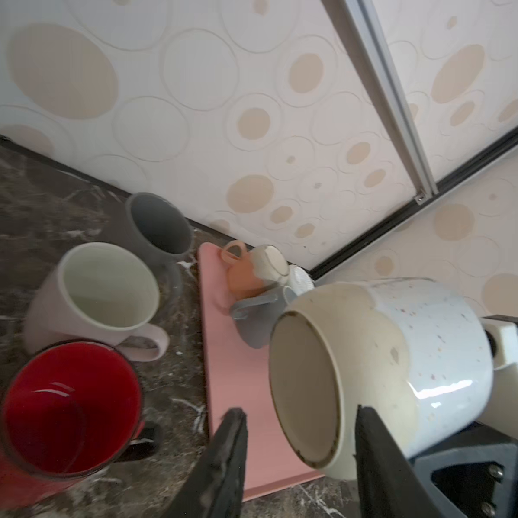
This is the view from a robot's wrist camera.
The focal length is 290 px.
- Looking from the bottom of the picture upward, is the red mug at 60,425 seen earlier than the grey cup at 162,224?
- Yes
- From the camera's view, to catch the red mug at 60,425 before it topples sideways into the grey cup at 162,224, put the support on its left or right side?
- Right
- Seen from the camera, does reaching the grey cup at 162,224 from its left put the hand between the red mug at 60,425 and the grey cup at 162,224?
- Yes
